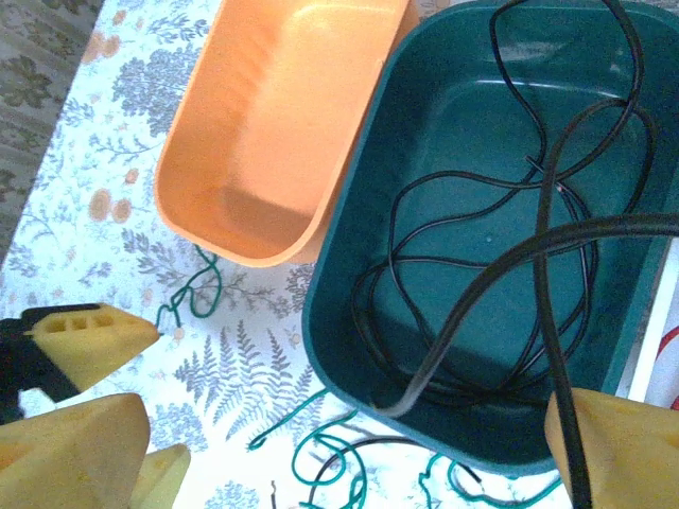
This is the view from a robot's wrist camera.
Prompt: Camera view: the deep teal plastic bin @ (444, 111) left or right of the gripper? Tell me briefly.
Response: From what I can see, right.

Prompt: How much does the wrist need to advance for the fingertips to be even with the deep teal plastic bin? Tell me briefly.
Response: Still 24.5 cm.

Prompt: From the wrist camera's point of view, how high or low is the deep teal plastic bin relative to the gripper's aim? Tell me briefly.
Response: 3.9 cm up relative to the gripper axis.

